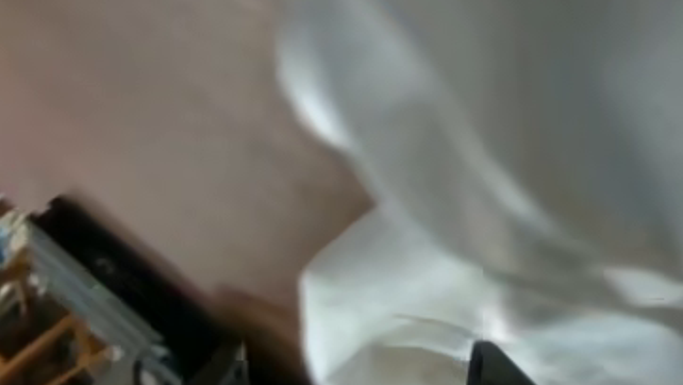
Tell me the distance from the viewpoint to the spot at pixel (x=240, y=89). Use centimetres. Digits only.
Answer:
18.2
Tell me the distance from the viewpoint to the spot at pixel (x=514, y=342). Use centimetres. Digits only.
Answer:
13.2
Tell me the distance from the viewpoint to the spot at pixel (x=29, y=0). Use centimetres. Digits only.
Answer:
22.6
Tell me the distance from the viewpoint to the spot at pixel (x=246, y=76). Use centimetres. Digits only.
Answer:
17.7
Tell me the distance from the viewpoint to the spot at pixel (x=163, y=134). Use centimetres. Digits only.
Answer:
22.4
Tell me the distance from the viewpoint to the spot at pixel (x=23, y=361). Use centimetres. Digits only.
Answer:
224.2
